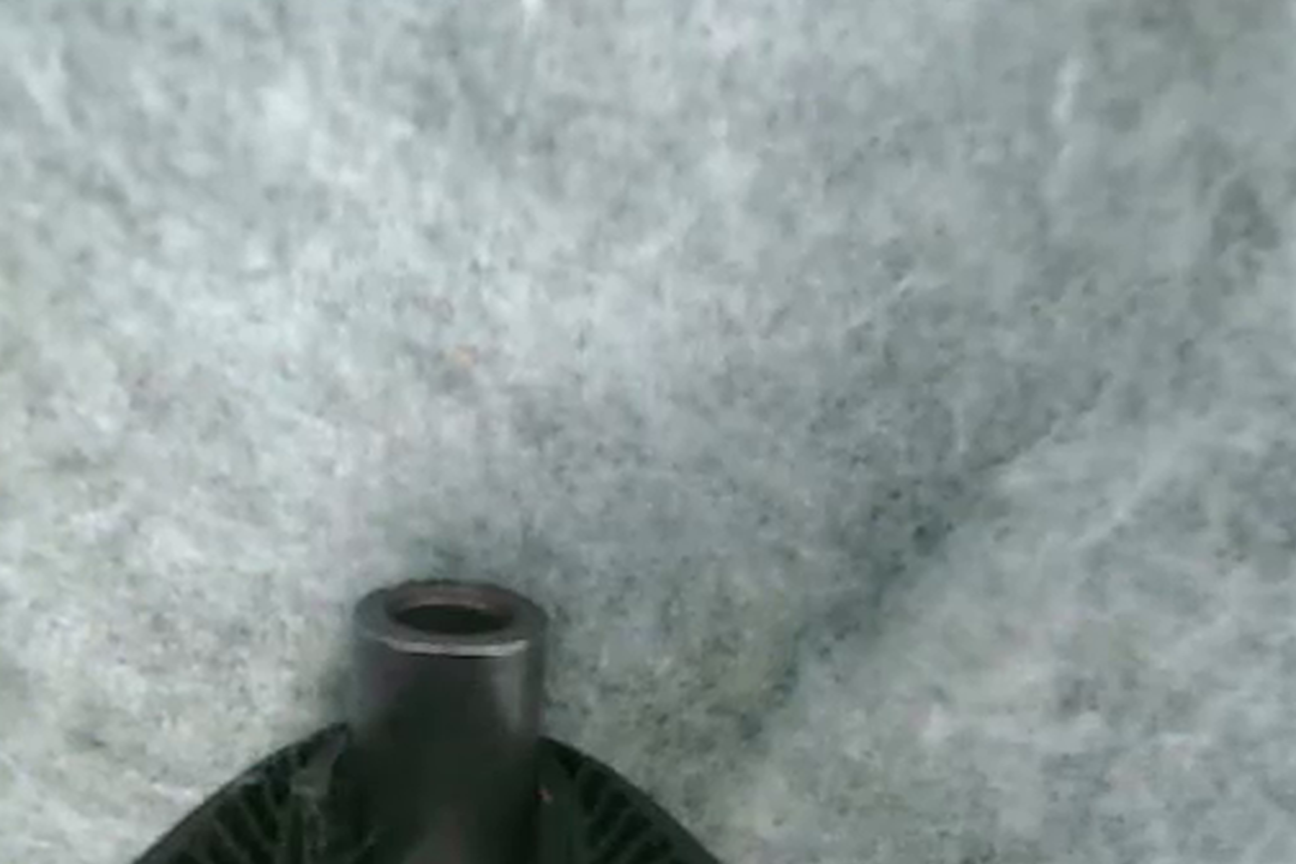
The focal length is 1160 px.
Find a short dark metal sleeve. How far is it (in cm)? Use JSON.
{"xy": [448, 654], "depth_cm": 10.1}
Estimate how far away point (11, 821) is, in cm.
12.1
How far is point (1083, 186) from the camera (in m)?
0.10
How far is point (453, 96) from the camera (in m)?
0.10
